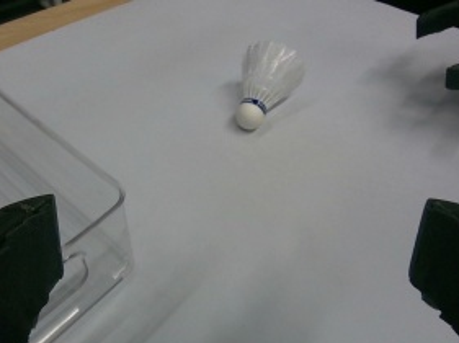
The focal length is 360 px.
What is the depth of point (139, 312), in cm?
22.3
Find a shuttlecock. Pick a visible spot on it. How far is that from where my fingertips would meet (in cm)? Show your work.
Where the fingertips would meet: at (232, 219), depth ~ 11.4 cm
Shuttlecock: at (273, 64), depth ~ 32.8 cm
Forward = object depth - fingertip depth = 32.8 - 11.4 = 21.4 cm
Right of the fingertips ~ 5.6 cm
Down from the fingertips ~ -13.0 cm
Straight-line distance = sqrt(forward**2 + right**2 + down**2) = sqrt(21.4**2 + 5.6**2 + (-13.0)**2) = 25.7 cm
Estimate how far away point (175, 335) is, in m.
0.22
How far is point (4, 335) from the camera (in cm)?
6.8
